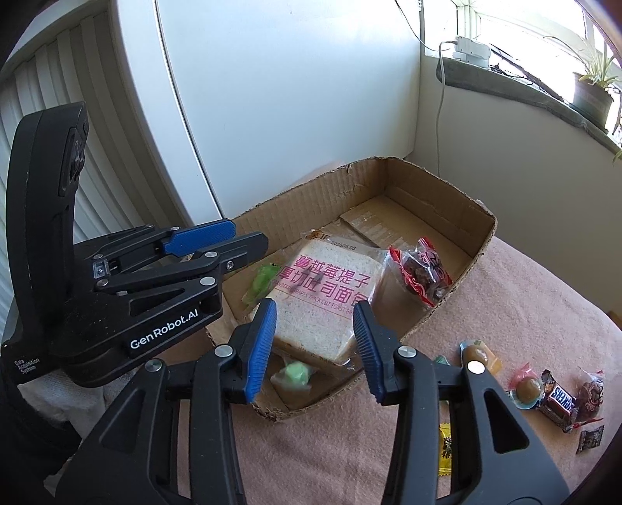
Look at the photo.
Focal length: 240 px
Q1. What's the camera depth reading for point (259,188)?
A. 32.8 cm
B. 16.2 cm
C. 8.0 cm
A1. A.

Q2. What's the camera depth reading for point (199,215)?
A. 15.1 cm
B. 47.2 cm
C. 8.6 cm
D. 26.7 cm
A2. D.

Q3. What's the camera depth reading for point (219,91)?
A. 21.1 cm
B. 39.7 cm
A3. A.

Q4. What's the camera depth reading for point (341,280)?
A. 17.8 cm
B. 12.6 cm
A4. A.

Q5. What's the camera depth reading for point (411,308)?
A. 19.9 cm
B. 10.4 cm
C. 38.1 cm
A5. A.

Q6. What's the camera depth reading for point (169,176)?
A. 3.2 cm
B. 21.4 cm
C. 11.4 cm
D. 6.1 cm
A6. B.

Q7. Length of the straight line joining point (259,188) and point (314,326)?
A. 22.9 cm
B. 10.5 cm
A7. A.

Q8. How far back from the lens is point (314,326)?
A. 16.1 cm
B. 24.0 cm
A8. A.

